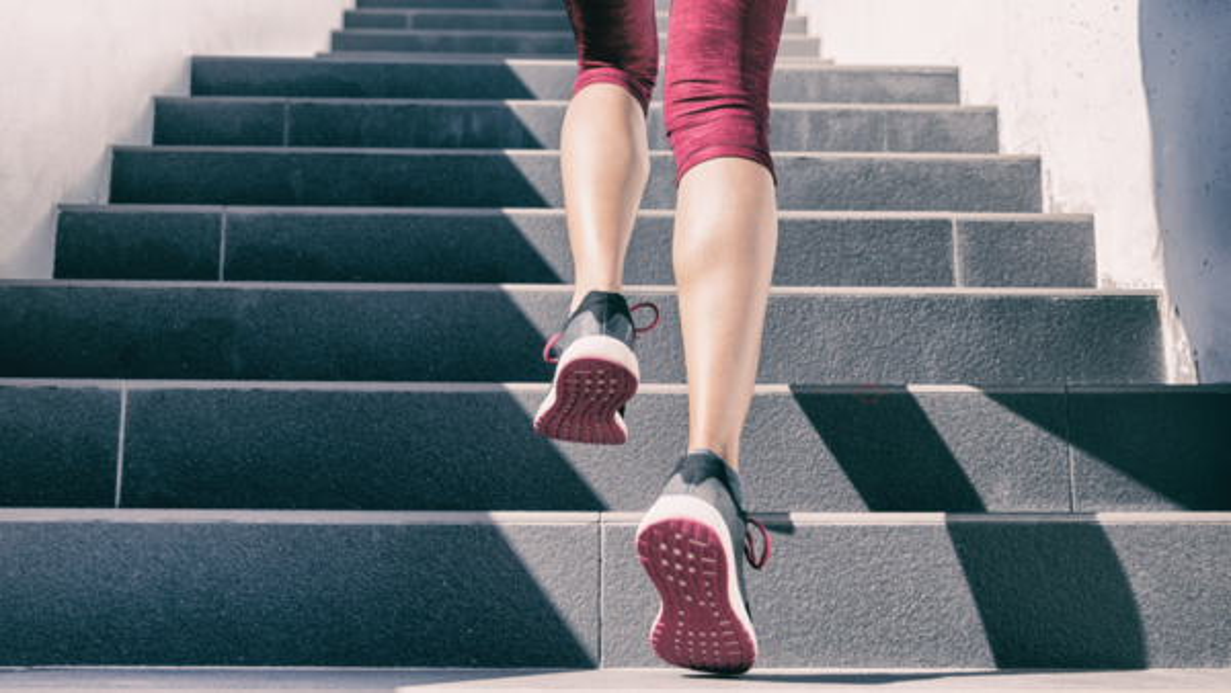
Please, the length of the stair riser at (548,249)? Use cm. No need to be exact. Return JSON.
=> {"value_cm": 202}
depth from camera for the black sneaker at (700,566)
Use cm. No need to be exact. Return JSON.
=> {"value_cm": 120}
